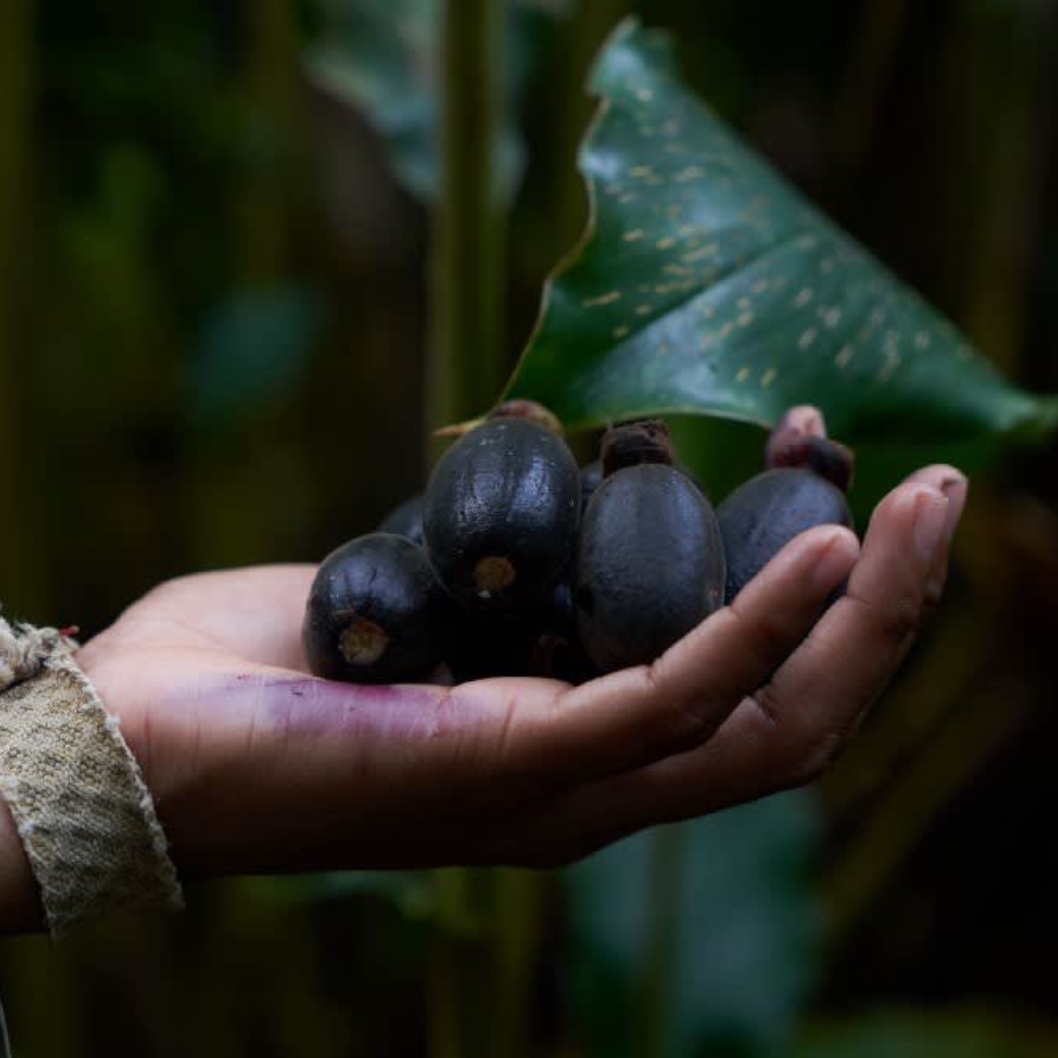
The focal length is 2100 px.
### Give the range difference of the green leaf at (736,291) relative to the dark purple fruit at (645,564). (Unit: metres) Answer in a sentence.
Measured from the camera, the green leaf at (736,291) sits behind the dark purple fruit at (645,564) by 0.077 meters.

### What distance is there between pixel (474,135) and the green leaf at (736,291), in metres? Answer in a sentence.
As the crow flies, pixel (474,135) to the green leaf at (736,291) is 0.098 meters.

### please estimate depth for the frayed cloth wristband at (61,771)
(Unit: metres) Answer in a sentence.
Relative to the camera, the frayed cloth wristband at (61,771) sits at a depth of 0.394 meters.

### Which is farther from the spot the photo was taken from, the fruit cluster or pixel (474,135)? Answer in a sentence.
From the camera's viewpoint, the farther of the fruit cluster and pixel (474,135) is pixel (474,135).

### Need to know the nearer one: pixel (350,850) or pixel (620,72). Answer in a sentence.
Between pixel (350,850) and pixel (620,72), the one closer to the camera is pixel (350,850).

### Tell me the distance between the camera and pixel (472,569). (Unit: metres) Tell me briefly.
From the lens, pixel (472,569) is about 0.404 meters away.

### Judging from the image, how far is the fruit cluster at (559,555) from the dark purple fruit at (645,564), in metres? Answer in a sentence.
The real-world distance between the fruit cluster at (559,555) and the dark purple fruit at (645,564) is approximately 0.026 meters.

